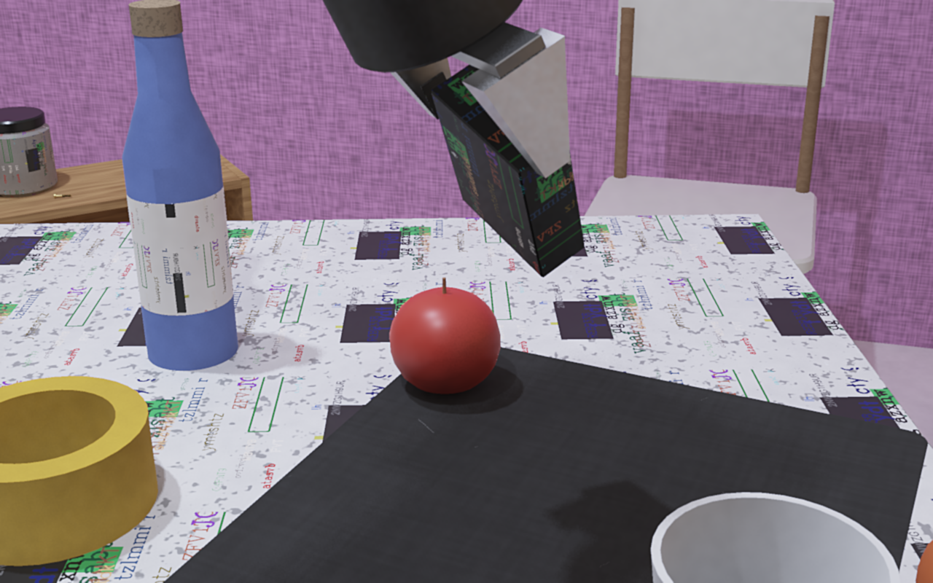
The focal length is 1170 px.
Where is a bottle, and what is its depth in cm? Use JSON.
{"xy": [176, 203], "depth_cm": 71.6}
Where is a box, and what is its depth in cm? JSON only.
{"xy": [508, 181], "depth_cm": 50.2}
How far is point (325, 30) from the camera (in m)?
2.893
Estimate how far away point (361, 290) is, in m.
0.881
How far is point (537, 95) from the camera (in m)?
0.454
